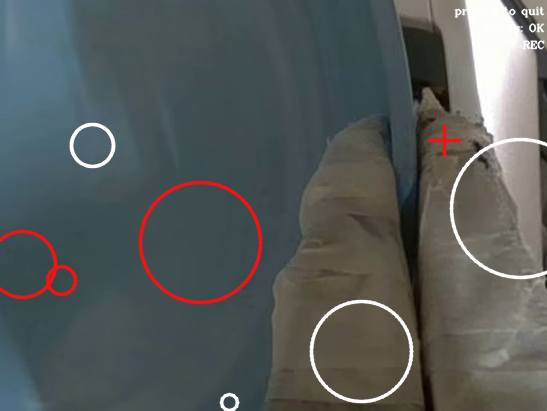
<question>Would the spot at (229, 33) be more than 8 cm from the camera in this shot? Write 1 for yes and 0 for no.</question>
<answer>1</answer>
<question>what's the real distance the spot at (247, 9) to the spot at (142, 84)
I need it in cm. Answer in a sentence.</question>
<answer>Between the spot at (247, 9) and the spot at (142, 84), the distance is 3.2 cm.</answer>
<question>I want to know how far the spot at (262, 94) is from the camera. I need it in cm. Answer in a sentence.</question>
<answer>The z-distance from the camera to the spot at (262, 94) is 15.8 cm.</answer>
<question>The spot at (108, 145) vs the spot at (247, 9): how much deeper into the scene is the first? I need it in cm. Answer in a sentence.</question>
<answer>Relative to the camera, the spot at (108, 145) is deeper than the spot at (247, 9) by 2.6 cm.</answer>
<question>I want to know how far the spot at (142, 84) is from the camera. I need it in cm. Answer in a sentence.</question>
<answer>Along the camera's viewing axis, the spot at (142, 84) is 17.2 cm out.</answer>
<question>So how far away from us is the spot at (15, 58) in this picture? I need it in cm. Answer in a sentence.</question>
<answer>The distance between the camera and the spot at (15, 58) comes out to 18.1 cm.</answer>
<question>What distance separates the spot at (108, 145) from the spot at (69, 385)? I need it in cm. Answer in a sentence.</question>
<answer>The vector from the spot at (108, 145) to the spot at (69, 385) has a length of 5.6 cm.</answer>
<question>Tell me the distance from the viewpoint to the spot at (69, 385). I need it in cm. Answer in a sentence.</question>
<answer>The camera is separated from the spot at (69, 385) by 19.0 cm.</answer>
